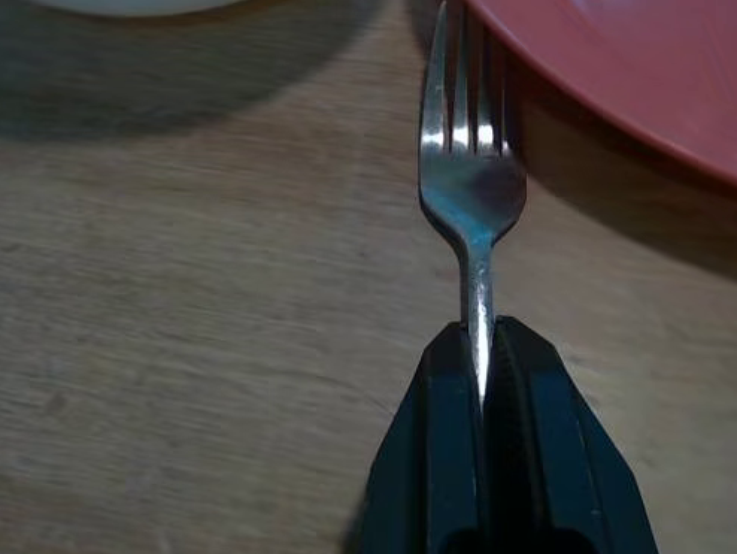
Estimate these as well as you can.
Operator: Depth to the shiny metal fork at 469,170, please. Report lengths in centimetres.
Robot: 12.5 centimetres
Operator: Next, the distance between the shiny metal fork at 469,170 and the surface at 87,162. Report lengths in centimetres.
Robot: 8.0 centimetres
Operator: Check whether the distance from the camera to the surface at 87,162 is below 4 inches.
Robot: No
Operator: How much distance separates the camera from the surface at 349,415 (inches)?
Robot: 4.0 inches
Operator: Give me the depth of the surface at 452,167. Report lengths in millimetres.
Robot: 125 millimetres
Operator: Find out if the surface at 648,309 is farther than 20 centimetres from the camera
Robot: No
